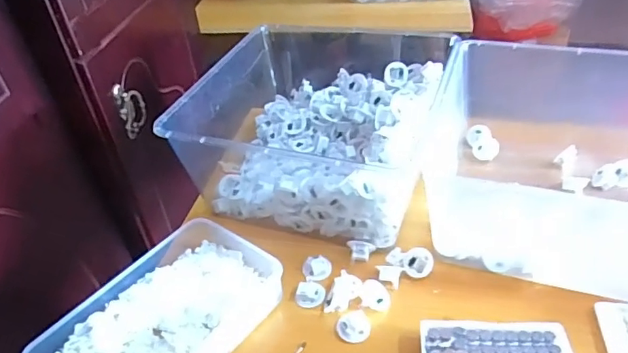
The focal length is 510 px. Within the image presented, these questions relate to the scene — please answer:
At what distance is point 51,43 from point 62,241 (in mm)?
259

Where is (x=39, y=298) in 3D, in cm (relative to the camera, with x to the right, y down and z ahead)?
(-35.4, 15.7, 66.0)

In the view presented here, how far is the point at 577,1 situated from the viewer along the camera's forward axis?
3.966ft

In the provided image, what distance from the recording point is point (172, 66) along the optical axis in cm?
88.0

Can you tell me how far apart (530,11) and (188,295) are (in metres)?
1.072

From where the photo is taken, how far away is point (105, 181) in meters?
0.755

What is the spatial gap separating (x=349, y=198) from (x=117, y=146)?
1.298 feet

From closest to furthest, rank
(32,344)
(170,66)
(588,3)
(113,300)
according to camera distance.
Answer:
(32,344), (113,300), (170,66), (588,3)

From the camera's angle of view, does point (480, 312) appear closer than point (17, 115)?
Yes

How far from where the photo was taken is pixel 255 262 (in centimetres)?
58.5

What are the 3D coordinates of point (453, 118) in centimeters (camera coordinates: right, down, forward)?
(18.7, -7.8, 68.9)

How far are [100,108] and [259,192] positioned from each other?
0.274 metres

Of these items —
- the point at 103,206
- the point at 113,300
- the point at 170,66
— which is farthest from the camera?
the point at 170,66

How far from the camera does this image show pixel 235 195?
63.1 centimetres

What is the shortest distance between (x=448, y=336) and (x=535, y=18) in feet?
3.342

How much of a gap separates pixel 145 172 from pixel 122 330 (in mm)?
365

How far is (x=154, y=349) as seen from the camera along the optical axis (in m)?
0.516

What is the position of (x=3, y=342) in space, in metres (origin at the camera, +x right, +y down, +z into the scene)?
(-0.371, 0.198, 0.612)

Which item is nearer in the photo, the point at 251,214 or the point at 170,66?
the point at 251,214

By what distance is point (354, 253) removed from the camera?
22.88 inches

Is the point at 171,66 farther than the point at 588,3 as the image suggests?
No

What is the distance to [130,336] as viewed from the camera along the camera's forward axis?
1.727ft

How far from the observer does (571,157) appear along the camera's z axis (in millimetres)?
666
